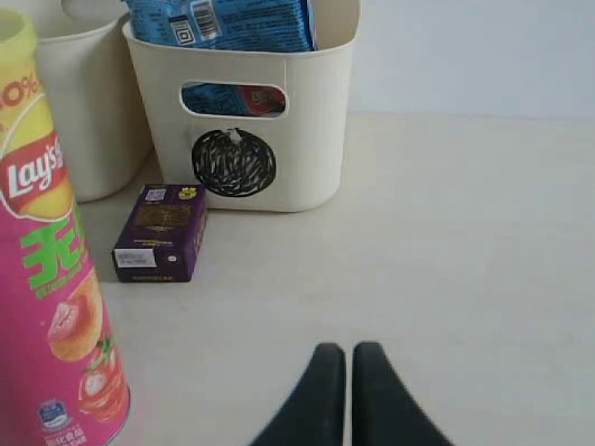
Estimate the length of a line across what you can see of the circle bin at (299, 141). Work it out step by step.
Actual span: about 15.6 cm
Opposite edges: (151, 129), (347, 91)
Span in the image = sqrt((347 - 151)^2 + (129 - 91)^2) = 200 px
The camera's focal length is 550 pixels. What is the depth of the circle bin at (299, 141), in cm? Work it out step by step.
Depth = focal length * actual span / span in the image = 550 * 15.6 / 200 = 42.9 cm
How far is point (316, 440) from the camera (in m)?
0.08
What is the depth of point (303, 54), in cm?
38.6
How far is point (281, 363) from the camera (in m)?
0.34
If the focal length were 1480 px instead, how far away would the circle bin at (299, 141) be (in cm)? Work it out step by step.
Depth = focal length * actual span / span in the image = 1480 * 15.6 / 200 = 115.4 cm
